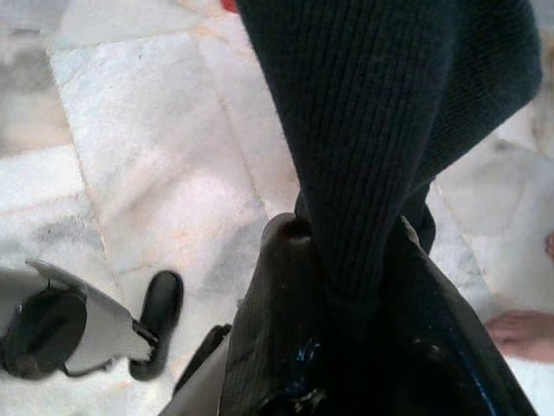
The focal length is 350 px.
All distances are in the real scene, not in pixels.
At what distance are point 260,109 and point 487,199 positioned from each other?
48.3 cm

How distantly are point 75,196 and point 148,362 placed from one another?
1.146ft

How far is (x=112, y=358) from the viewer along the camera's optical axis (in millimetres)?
419

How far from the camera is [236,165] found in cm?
68.8

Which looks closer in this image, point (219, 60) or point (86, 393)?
point (86, 393)

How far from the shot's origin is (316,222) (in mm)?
62

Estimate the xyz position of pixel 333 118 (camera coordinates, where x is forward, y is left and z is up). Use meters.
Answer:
(0.055, -0.009, 0.014)

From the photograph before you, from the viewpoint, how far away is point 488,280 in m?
0.670

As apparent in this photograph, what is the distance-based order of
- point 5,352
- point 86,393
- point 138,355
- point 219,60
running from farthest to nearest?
point 219,60
point 86,393
point 138,355
point 5,352

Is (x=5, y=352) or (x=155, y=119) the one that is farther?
(x=155, y=119)

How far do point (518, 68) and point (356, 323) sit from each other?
56 mm

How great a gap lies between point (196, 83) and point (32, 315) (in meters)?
0.557

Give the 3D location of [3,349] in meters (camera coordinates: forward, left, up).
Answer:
(0.269, 0.211, -0.110)

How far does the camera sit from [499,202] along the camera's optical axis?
0.689m

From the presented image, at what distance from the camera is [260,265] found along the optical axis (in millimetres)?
67

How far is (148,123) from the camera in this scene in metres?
0.710

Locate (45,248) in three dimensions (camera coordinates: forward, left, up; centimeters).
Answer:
(67.0, 44.8, -8.1)

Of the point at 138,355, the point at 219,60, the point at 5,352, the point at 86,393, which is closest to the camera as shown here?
the point at 5,352

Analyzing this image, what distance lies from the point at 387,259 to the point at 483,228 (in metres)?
0.729

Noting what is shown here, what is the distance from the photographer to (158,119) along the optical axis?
0.712 meters

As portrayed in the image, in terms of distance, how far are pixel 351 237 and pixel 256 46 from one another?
0.036 metres

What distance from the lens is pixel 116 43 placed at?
74.8 centimetres
